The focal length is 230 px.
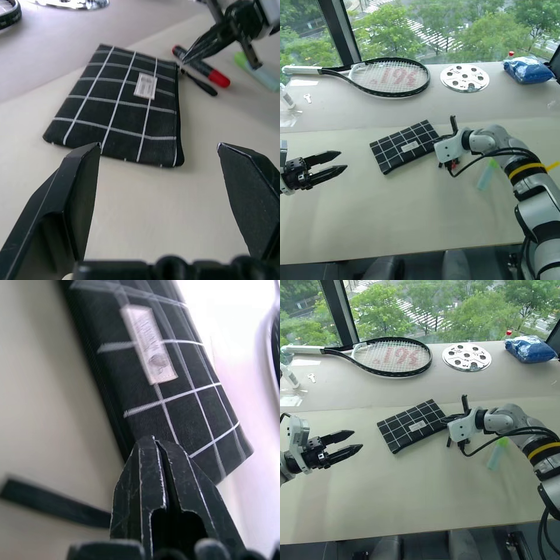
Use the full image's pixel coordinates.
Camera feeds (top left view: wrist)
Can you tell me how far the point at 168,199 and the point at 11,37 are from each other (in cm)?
34.5

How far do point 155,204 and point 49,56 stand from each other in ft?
0.89

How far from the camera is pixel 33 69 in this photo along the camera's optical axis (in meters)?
0.31

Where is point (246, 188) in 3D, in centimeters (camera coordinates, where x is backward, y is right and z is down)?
(-7.7, 3.6, 1.7)

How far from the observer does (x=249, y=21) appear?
271 mm

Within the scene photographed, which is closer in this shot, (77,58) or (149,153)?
(149,153)

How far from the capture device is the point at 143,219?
0.18 m

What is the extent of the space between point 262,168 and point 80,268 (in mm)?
59

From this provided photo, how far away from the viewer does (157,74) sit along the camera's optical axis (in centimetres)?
32.3

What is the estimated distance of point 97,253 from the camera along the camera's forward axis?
15.8 cm

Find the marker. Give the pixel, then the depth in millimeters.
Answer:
[202, 66], 366 millimeters

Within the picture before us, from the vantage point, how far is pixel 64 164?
2.96 inches

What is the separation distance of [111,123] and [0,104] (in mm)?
123

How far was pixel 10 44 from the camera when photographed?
340 millimetres

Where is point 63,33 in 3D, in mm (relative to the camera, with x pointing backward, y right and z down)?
(-399, -134, -186)

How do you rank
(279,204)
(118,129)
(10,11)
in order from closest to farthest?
(279,204)
(118,129)
(10,11)

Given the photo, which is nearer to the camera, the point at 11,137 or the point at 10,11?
the point at 11,137

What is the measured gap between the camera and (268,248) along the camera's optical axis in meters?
0.07
